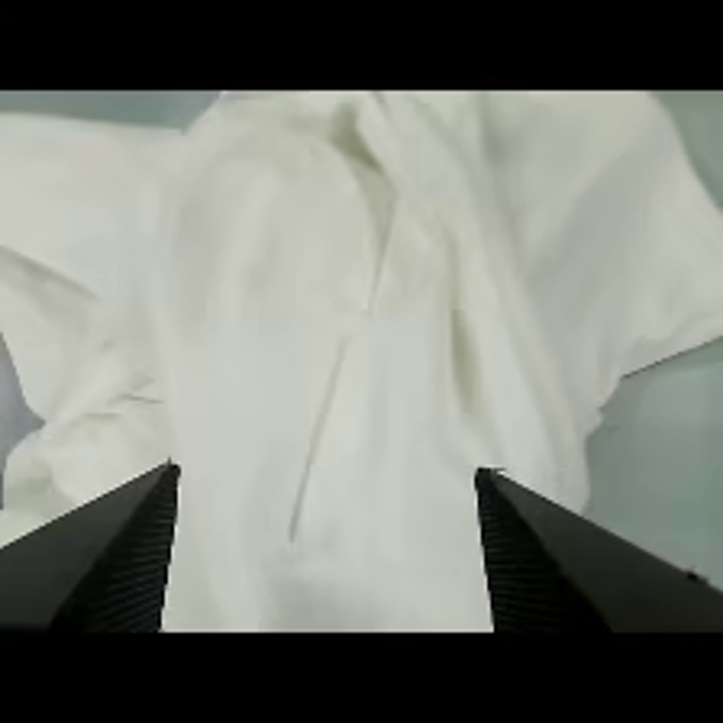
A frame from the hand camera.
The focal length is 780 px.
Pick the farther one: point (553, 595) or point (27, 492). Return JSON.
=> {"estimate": "point (27, 492)"}
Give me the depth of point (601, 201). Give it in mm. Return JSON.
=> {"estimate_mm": 277}
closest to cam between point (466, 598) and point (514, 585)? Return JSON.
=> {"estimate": "point (514, 585)"}
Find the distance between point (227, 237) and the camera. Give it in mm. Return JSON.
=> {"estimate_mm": 290}
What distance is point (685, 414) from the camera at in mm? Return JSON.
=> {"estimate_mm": 278}
